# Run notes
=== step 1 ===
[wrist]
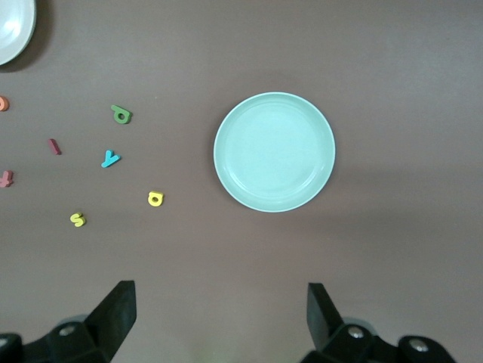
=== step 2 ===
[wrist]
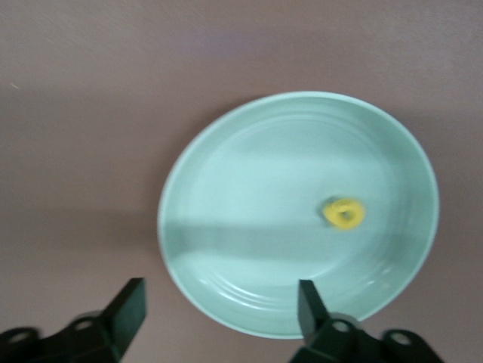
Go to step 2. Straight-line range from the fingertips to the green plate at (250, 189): 8 centimetres.
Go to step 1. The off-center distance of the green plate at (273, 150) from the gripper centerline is 7 centimetres to the right.
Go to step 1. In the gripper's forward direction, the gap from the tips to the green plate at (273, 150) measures 34 centimetres.
